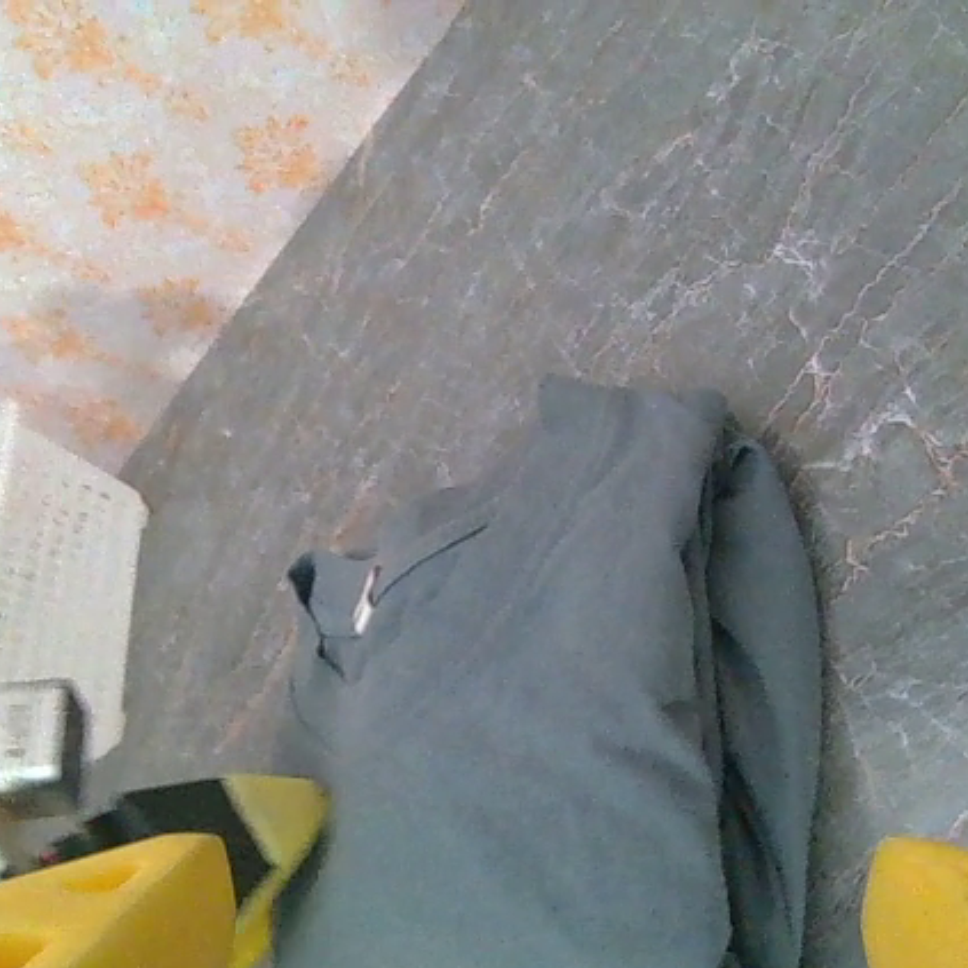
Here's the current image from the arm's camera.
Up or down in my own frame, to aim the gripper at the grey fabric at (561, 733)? down
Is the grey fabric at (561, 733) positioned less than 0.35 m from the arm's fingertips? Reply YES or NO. YES
